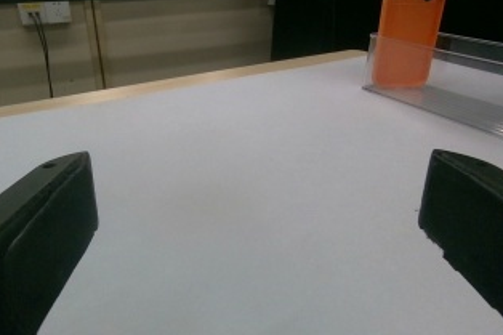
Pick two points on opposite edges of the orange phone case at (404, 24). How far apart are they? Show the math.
Real size: about 7.4 cm
Endpoints: (381, 21), (438, 29)
Size in pixels = sqrt((438 - 381)^2 + (29 - 21)^2) = 58 px
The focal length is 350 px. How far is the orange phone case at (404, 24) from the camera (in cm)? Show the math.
Distance = focal length * real size / size in pixels = 350 * 7.4 / 58 = 44.7 cm
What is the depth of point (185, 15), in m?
1.618
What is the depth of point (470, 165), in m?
0.080
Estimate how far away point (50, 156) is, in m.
0.311
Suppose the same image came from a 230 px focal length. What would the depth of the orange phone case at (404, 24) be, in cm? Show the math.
Distance = focal length * real size / size in pixels = 230 * 7.4 / 58 = 29.3 cm
